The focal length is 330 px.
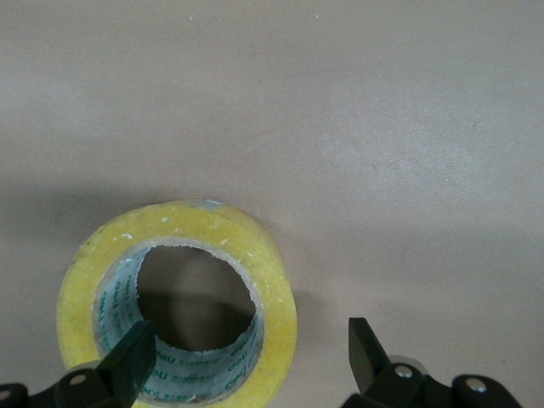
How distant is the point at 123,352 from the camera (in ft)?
0.394

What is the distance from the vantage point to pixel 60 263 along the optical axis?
186 mm

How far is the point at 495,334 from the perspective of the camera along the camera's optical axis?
0.201m

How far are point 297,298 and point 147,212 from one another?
0.100 metres

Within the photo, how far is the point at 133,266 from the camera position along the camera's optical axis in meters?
0.173

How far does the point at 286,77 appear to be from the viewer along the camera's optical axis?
184 mm

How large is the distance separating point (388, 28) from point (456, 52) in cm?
4.2

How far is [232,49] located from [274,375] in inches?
6.66

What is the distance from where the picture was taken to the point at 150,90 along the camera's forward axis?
18.1cm

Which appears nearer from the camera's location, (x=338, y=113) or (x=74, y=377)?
(x=74, y=377)

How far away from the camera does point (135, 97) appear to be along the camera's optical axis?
0.594 feet

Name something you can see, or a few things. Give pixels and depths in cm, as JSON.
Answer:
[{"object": "tape", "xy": [274, 274], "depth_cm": 14.5}]

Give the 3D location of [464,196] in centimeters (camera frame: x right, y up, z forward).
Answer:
(11.3, 0.5, 19.4)

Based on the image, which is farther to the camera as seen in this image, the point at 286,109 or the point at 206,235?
the point at 286,109

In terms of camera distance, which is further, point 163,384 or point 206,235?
point 163,384

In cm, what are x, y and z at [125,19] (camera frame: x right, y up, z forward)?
(-8.1, 10.1, 17.8)

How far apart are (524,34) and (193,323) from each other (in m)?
0.254

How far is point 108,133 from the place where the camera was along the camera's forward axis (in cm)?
18.2
